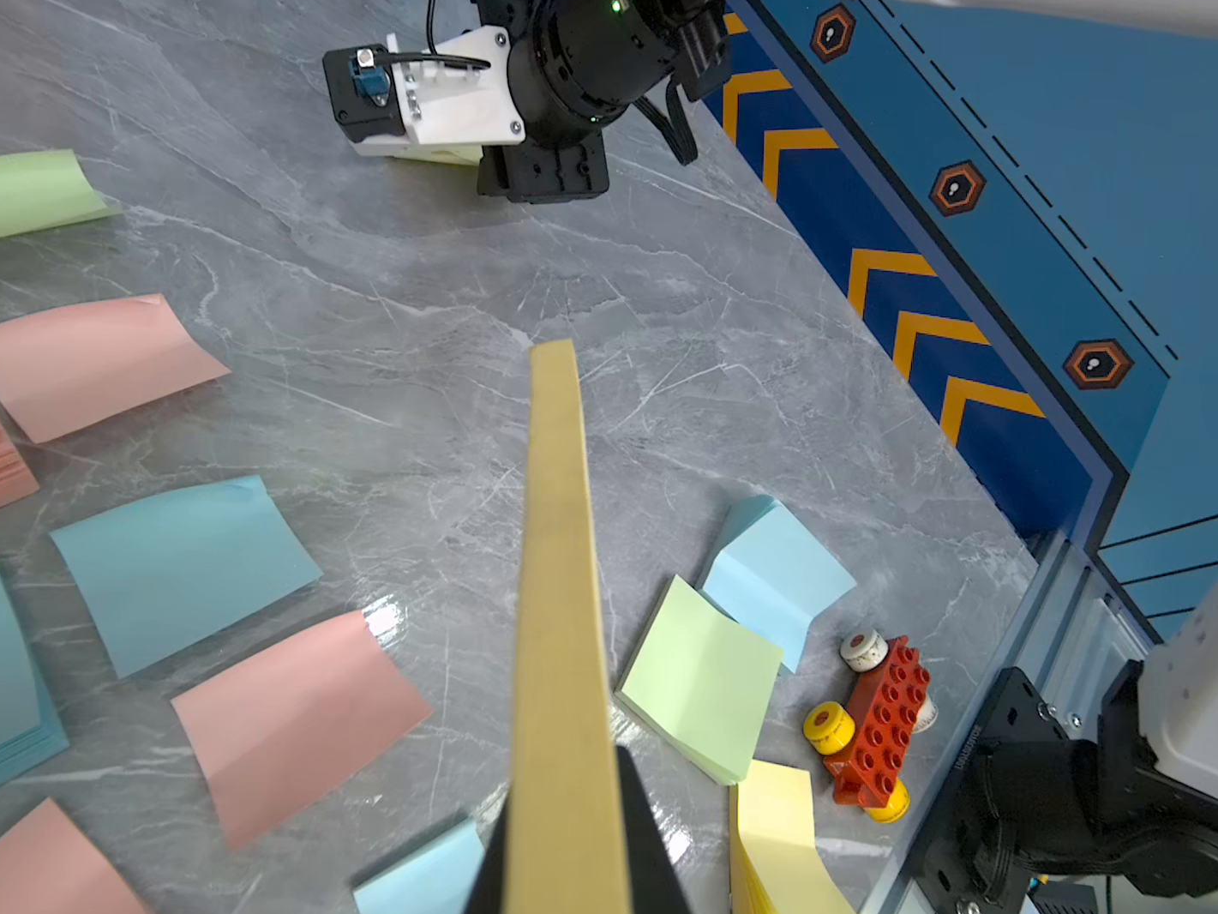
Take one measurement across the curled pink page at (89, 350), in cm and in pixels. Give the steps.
True size ≈ 5.0 cm
Edges: (73, 305), (113, 415)
Size in the image = √((113 - 73)² + (415 - 305)²) = 117 px
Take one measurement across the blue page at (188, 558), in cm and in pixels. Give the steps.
True size ≈ 6.2 cm
Edges: (158, 494), (221, 628)
Size in the image = √((221 - 158)² + (628 - 494)²) = 148 px
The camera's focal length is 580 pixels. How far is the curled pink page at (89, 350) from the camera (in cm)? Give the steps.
Depth = focal length × true size / size in the image = 580 × 5.0 / 117 = 24.8 cm
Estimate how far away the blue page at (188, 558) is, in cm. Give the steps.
Depth = focal length × true size / size in the image = 580 × 6.2 / 148 = 24.3 cm
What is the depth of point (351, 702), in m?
0.250
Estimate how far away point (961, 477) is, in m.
0.548
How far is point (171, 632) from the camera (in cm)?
22.1
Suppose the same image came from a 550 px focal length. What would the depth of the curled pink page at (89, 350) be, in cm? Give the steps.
Depth = focal length × true size / size in the image = 550 × 5.0 / 117 = 23.5 cm
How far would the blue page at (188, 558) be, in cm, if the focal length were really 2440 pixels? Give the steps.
Depth = focal length × true size / size in the image = 2440 × 6.2 / 148 = 102.2 cm
